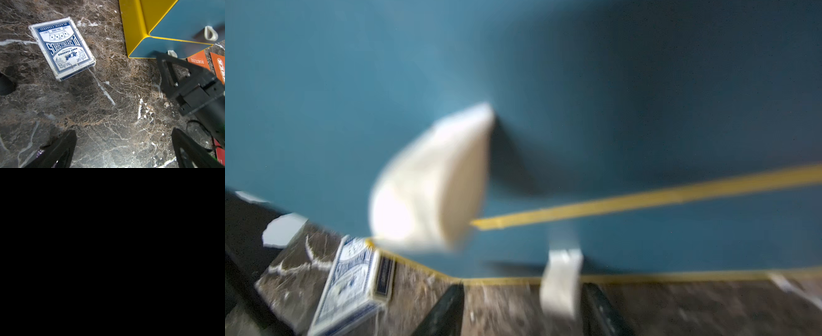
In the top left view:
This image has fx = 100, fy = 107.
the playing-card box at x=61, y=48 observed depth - 16.0 cm
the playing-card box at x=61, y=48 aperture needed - 6.6 cm
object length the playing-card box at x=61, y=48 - 9.4 cm
